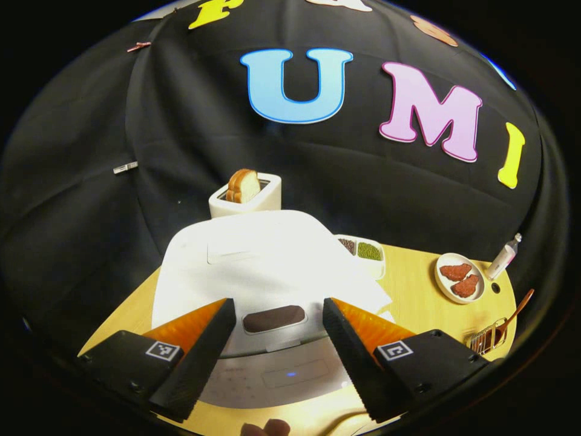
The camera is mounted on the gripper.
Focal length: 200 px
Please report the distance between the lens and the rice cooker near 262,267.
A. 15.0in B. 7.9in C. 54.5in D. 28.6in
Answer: B
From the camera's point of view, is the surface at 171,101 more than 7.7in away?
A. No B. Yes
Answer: B
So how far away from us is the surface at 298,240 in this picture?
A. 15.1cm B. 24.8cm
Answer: B
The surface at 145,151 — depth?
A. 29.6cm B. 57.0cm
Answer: B
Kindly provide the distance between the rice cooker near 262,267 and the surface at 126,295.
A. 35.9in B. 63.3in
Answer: A
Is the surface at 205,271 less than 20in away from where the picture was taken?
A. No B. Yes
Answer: B
